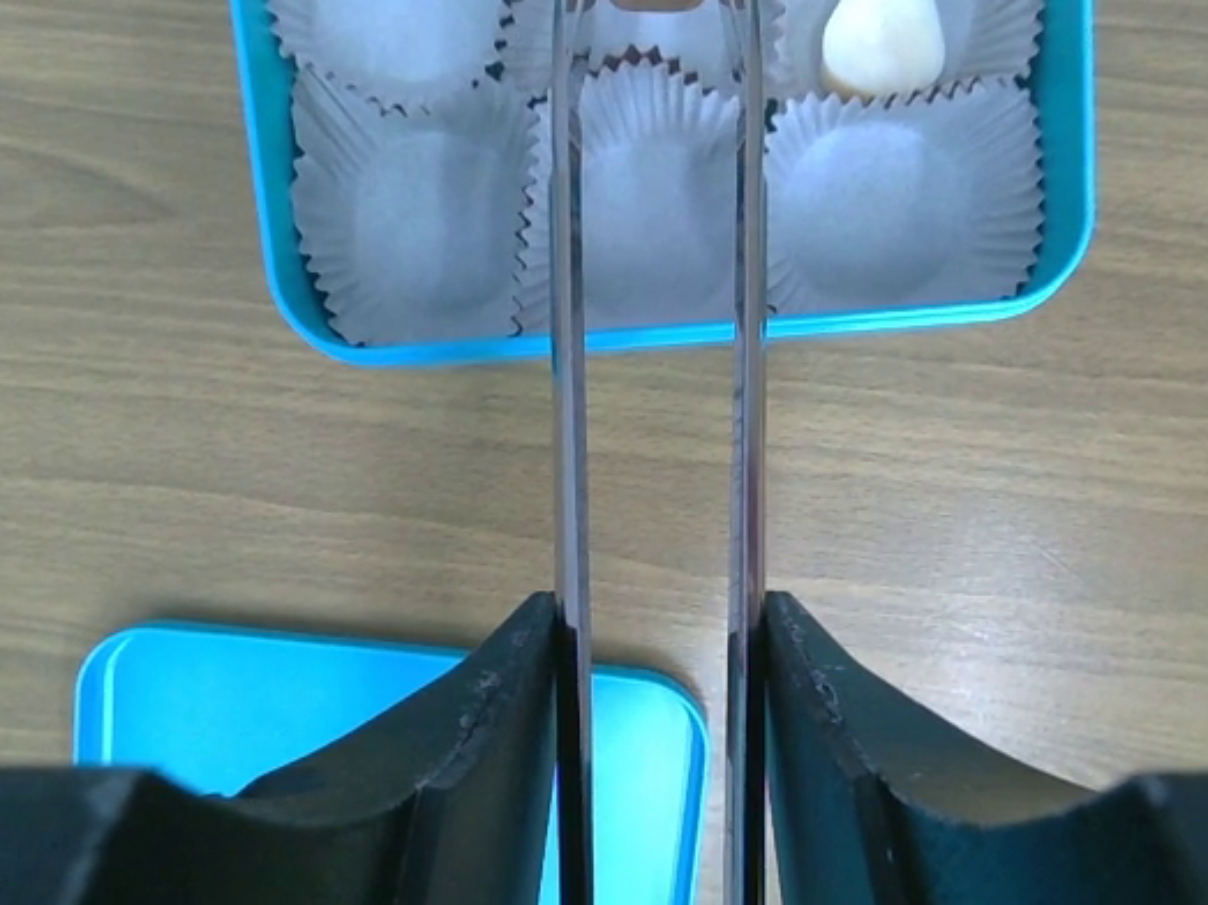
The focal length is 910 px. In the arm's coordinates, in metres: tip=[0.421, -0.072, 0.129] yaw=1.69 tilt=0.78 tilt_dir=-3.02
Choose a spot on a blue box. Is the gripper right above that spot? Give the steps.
Blue box: pixel (1065, 58)
Where the gripper would land: (664, 525)
Error right in the image ≈ 0.092 m
Error up in the image ≈ 0.112 m
Image right, in the arm's axes = (cos(yaw), sin(yaw)) = (cos(1.69), sin(1.69)) = (-0.119, 0.993)
Image up, in the arm's axes = (-sin(yaw), cos(yaw)) = (-0.993, -0.119)
Move = error right * image right + error up * image up = 0.092 * (-0.119, 0.993) + 0.112 * (-0.993, -0.119) = (-0.122, 0.078) m
New position = tip + move = (0.421, -0.072) + (-0.122, 0.078) = (0.299, 0.006) m
Distance to move = sqrt((-0.122)^2 + 0.078^2) = 0.145 m
Lined up (within 0.02 m)? 0.145 >= 0.02, so no
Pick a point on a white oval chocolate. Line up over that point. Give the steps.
White oval chocolate: pixel (881, 38)
Where the gripper would land: (664, 525)
Error right in the image ≈ 0.055 m
Error up in the image ≈ 0.126 m
Image right, in the arm's axes = (cos(yaw), sin(yaw)) = (cos(1.69), sin(1.69)) = (-0.119, 0.993)
Image up, in the arm's axes = (-sin(yaw), cos(yaw)) = (-0.993, -0.119)
Move = error right * image right + error up * image up = 0.055 * (-0.119, 0.993) + 0.126 * (-0.993, -0.119) = (-0.132, 0.040) m
New position = tip + move = (0.421, -0.072) + (-0.132, 0.040) = (0.289, -0.032) m
Distance to move = sqrt((-0.132)^2 + 0.040^2) = 0.138 m
Lined up to begin with (within 0.02 m)? 0.138 >= 0.02, so no
